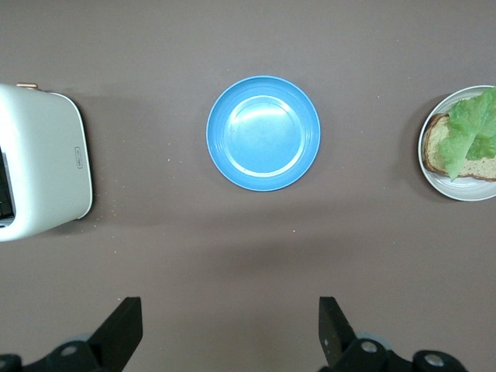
How far to go forward till I'm level with the blue plate at (262, 124) (centimeters)? Return JSON.
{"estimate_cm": 38.8}

How far does the white toaster at (45, 176) sit to either side of the jaws (centimeters)? Return JSON. Use signs: + is right.
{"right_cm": -29.3}

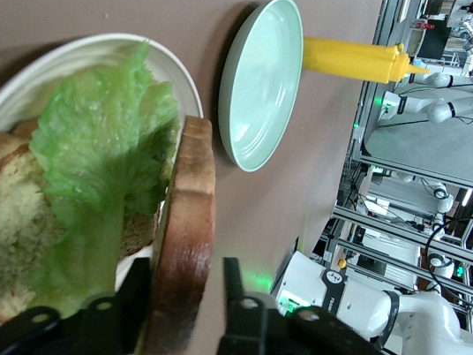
How far to go forward till I'm level with the blue plate at (264, 59) (centimeters)? Return JSON.
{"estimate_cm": 27.0}

How far does the yellow plastic squeeze bottle at (370, 63) sit to either side of the jaws (centimeters)? Return JSON. Positive means right.
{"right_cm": 23.1}

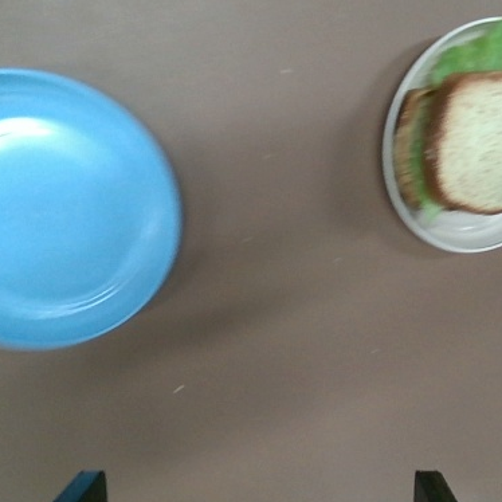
How far to go forward till I'm level with the outer bread slice at (412, 125) (centimeters)? Return JSON.
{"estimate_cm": 28.3}

How far does the outer bread slice at (412, 125) sit to either side of the jaws (centimeters)? Return JSON. Count right as positive.
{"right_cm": 10.7}

